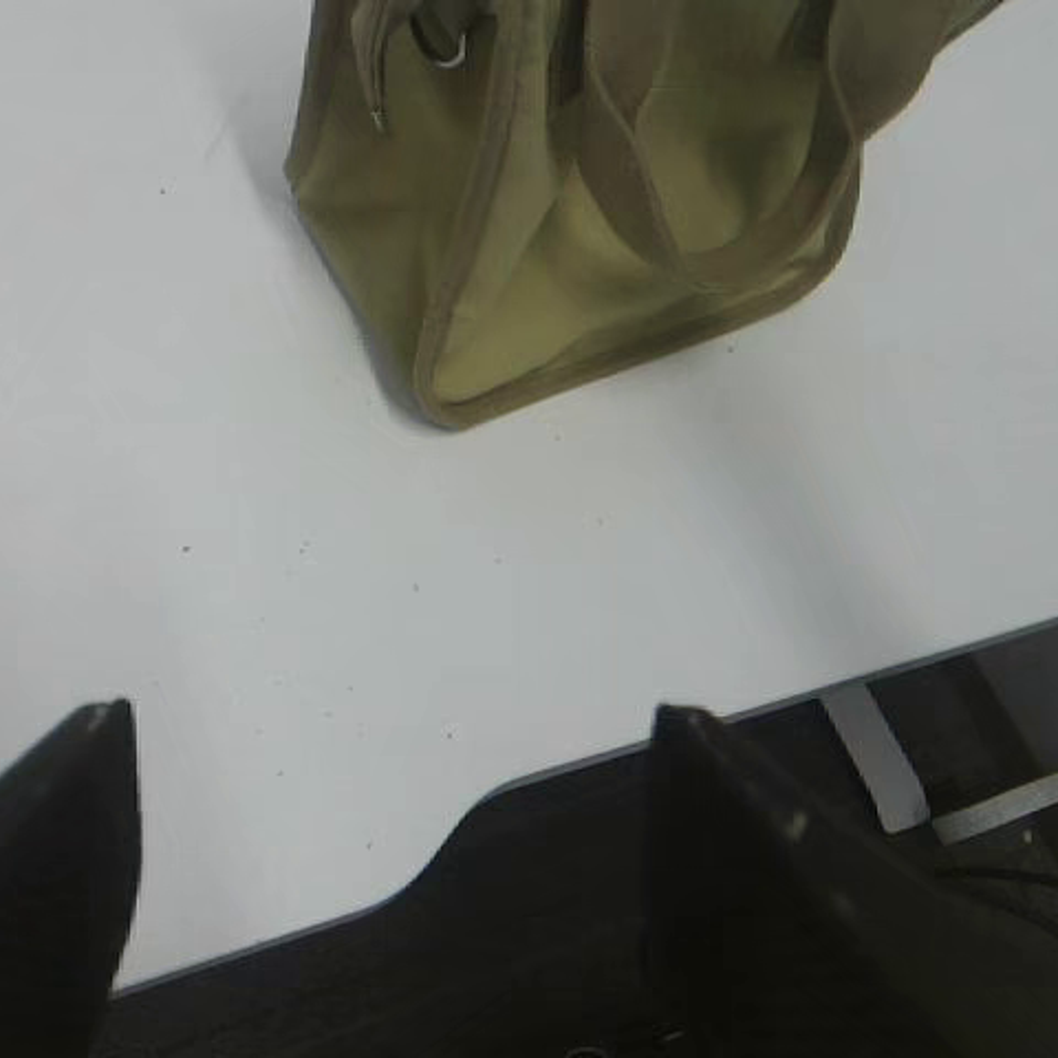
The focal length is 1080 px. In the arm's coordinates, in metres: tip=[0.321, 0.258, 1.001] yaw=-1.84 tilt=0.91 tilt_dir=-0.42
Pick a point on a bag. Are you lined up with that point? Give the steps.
Bag: at (554, 192)
Where the gripper would land if lowered vertically: (235, 1013)
Error right in the image ≈ 0.084 m
Error up in the image ≈ 0.250 m
Image right, in the arm's axes = (cos(yaw), sin(yaw)) = (cos(-1.84), sin(-1.84)) = (-0.266, -0.964)
Image up, in the arm's axes = (-sin(yaw), cos(yaw)) = (0.964, -0.266)
Move = error right · image right + error up · image up = 0.084 · (-0.266, -0.964) + 0.250 · (0.964, -0.266) = (0.219, -0.147) m
Target = tip + move = (0.321, 0.258) + (0.219, -0.147) = (0.540, 0.111) m
Length of the move = √(0.219² + (-0.147)²) = 0.264 m
Lined up (within 0.02 m)? 0.264 ≥ 0.02, so no
